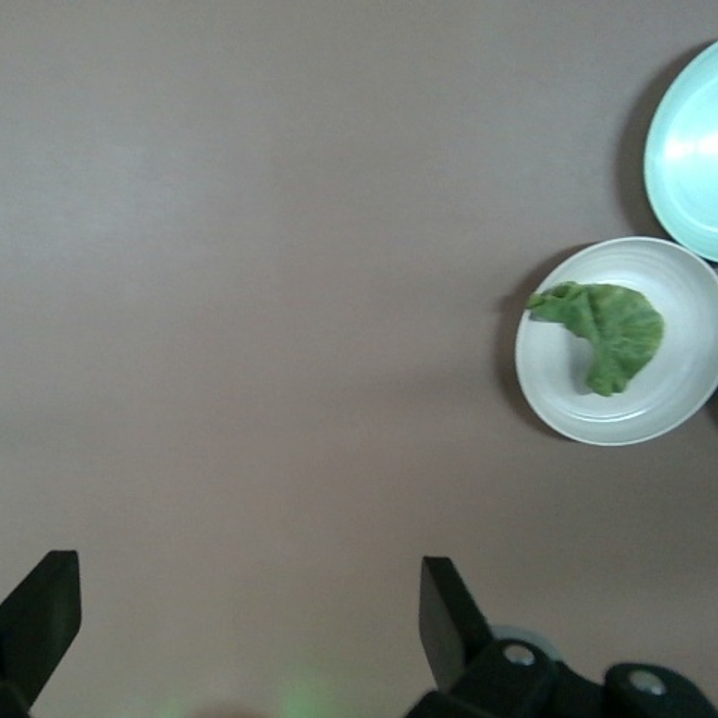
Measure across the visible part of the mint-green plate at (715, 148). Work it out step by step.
Actual span ≈ 17.0 cm
Edges: (702, 51), (702, 256)
Span in pixels = 256 − 51 = 205 px
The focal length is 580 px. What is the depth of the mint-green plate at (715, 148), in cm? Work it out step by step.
Distance = focal length × actual span / span in pixels = 580 × 17.0 / 205 = 48.1 cm
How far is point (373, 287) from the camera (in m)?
0.559
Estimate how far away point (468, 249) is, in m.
0.548
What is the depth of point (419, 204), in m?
0.541
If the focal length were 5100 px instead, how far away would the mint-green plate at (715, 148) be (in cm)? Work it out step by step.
Distance = focal length × actual span / span in pixels = 5100 × 17.0 / 205 = 422.9 cm
